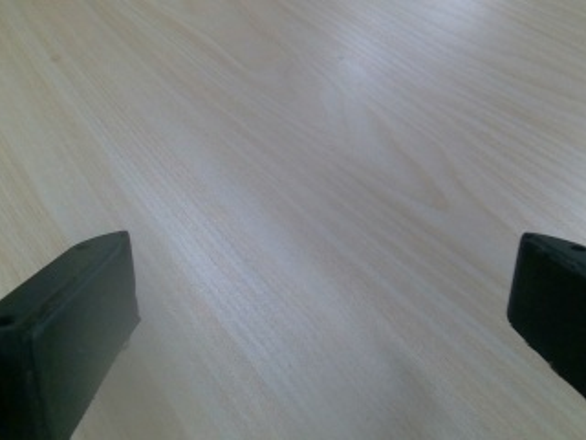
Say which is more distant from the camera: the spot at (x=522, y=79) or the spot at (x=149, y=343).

The spot at (x=522, y=79) is the more distant one.

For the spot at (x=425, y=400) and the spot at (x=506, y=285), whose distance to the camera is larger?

Farther: the spot at (x=506, y=285)

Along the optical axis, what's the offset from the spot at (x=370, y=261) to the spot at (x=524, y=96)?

Estimated 0.063 meters.

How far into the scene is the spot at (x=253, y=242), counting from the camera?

Looks like 0.159 meters.

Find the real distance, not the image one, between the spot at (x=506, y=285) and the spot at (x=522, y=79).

Around 0.138 meters, point to point.

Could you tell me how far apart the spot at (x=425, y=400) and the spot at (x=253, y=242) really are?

~0.082 meters

